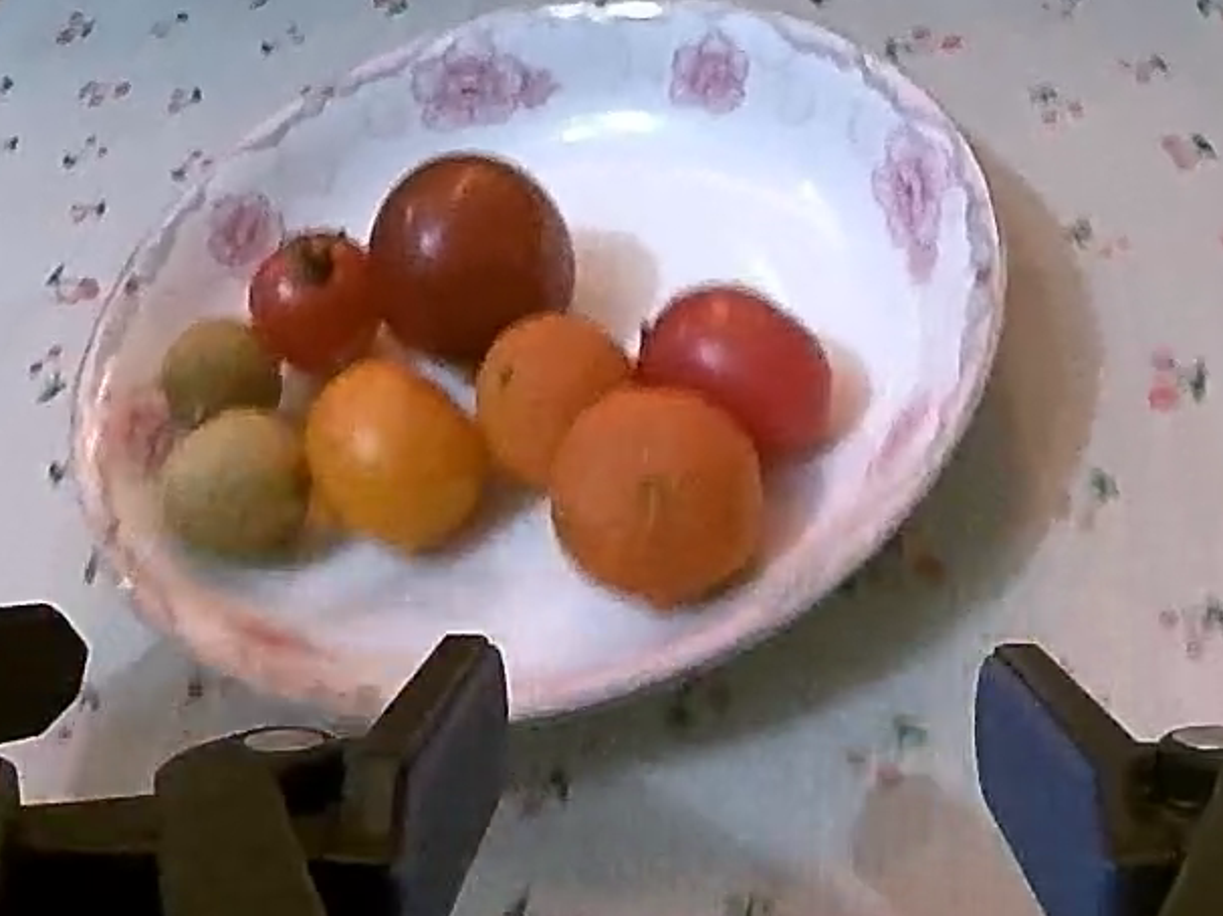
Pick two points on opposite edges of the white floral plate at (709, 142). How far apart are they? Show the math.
True span ≈ 17.7 cm
Edges: (119, 573), (970, 148)
Apparent span = √((970 − 119)² + (573 − 148)²) = 951 px
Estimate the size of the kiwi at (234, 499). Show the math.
True span ≈ 2.7 cm
Edges: (234, 410), (234, 557)
Apparent span = 557 − 410 = 147 px
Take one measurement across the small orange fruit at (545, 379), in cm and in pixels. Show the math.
True span ≈ 2.9 cm
Edges: (490, 450), (591, 321)
Apparent span = √((591 − 490)² + (450 − 321)²) = 164 px
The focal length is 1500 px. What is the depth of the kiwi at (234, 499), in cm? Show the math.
Distance = focal length × true span ÷ apparent span = 1500 × 2.7 ÷ 147 = 27.6 cm
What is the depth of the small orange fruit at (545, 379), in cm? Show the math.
Distance = focal length × true span ÷ apparent span = 1500 × 2.9 ÷ 164 = 26.5 cm
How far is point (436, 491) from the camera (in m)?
0.261
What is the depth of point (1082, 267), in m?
0.307
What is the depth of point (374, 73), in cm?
33.8
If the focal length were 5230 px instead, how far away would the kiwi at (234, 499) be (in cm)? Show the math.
Distance = focal length × true span ÷ apparent span = 5230 × 2.7 ÷ 147 = 96.1 cm
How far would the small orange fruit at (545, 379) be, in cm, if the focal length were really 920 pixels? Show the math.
Distance = focal length × true span ÷ apparent span = 920 × 2.9 ÷ 164 = 16.3 cm
